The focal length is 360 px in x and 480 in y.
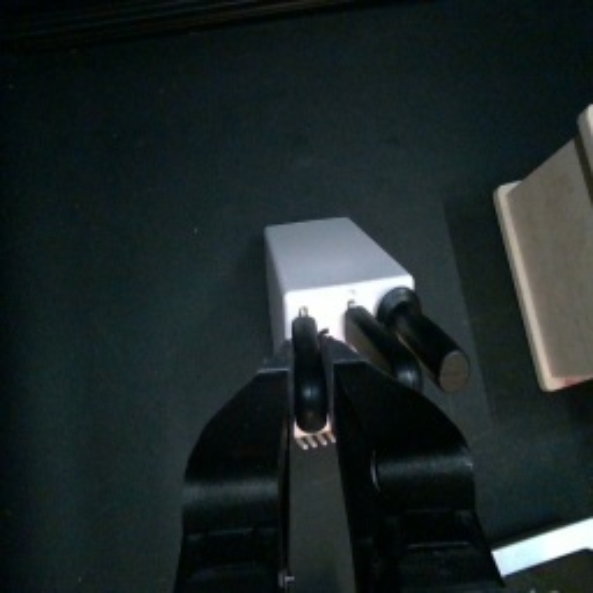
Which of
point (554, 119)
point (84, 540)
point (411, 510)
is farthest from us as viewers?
point (554, 119)

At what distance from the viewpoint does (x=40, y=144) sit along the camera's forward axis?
31.5 cm

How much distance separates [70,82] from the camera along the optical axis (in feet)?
1.071

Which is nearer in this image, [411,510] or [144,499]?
[411,510]

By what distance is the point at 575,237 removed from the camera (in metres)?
0.266

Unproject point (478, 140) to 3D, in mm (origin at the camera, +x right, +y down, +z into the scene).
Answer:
(173, -115, 346)

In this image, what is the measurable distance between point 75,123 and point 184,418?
0.719 feet

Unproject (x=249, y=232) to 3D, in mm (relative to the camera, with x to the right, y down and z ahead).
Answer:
(-42, -43, 315)

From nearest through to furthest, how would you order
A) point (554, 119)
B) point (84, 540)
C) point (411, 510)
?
point (411, 510), point (84, 540), point (554, 119)

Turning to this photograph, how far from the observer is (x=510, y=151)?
34.7 centimetres

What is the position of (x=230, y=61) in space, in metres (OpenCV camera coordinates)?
(-0.063, -0.167, 0.338)

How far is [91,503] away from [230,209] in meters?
0.207

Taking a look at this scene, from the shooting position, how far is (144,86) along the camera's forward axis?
329 millimetres

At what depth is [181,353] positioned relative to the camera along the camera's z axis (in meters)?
0.296

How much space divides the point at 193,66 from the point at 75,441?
0.263m

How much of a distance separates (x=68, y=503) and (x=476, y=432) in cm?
33.1

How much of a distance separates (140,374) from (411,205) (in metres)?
0.258

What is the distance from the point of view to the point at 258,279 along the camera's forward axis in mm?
309

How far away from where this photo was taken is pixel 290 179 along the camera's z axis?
1.066 feet

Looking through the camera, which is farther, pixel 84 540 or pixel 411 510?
pixel 84 540

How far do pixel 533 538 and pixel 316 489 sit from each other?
0.165 m

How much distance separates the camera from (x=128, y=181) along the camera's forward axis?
31.5cm
